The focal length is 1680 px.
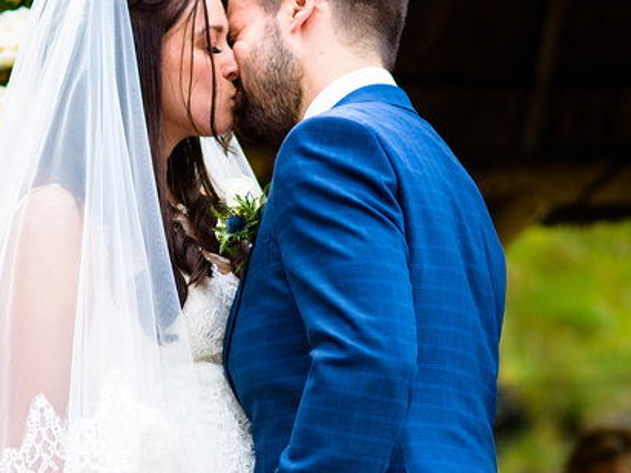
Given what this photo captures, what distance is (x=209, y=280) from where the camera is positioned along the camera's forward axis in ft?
8.68

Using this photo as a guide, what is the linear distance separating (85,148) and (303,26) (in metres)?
0.39

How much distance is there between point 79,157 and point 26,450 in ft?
1.48

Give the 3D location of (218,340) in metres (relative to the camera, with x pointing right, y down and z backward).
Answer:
(-0.15, 0.16, -2.56)

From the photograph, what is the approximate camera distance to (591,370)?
13.2 metres

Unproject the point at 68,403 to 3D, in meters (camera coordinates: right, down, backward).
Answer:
(-0.35, 0.24, -2.36)

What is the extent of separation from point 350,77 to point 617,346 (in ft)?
36.5

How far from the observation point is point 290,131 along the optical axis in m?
2.46

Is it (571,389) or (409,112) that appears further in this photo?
(571,389)

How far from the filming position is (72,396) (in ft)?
7.68

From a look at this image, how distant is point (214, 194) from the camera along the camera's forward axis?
2.90m

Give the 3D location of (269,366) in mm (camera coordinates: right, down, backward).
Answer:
(-65, 182, -2355)

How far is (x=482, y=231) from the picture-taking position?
2503 mm

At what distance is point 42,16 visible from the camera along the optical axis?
2.61 meters

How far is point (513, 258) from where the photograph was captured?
13473 mm

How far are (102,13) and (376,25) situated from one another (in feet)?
1.38

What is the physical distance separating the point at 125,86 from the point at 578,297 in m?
11.4

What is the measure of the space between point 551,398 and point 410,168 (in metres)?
10.8

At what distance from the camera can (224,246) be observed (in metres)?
2.72

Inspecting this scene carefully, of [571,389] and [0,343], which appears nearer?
[0,343]
